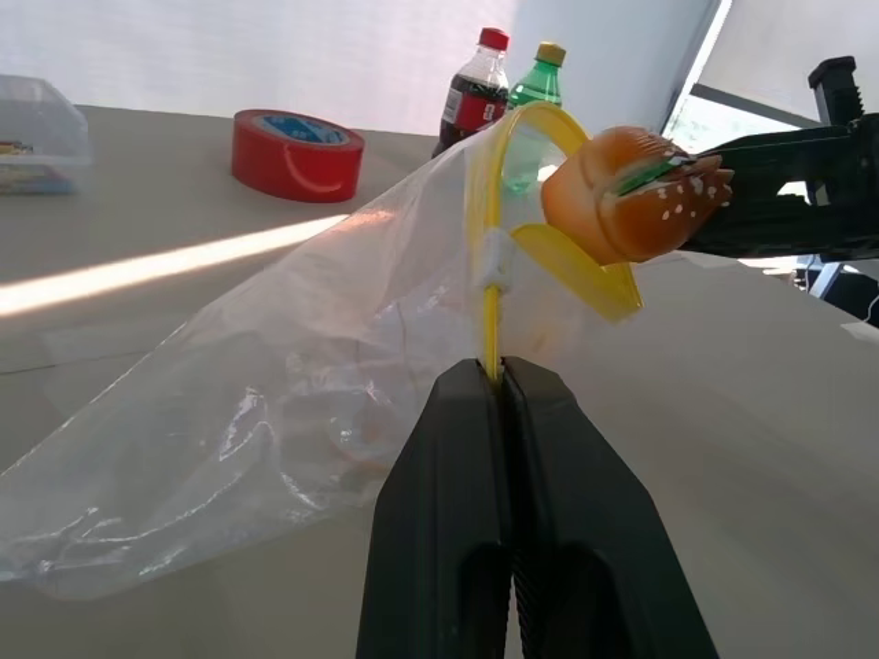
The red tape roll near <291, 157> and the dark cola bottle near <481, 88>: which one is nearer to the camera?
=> The red tape roll.
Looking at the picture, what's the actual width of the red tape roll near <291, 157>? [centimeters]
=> 10.6 cm.
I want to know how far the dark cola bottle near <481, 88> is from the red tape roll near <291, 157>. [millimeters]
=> 208 mm.
